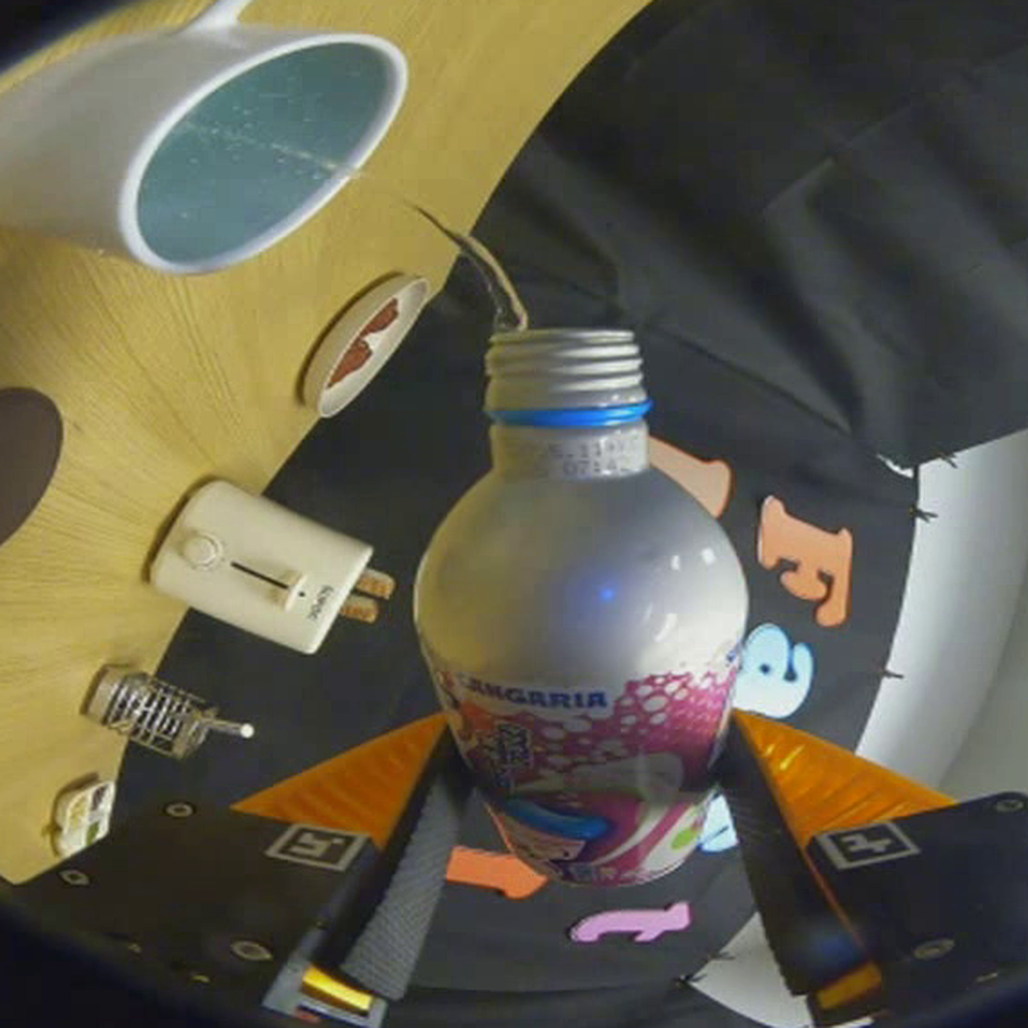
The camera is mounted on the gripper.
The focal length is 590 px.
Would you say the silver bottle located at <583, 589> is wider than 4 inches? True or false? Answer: false
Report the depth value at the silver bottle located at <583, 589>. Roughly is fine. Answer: 0.09 meters
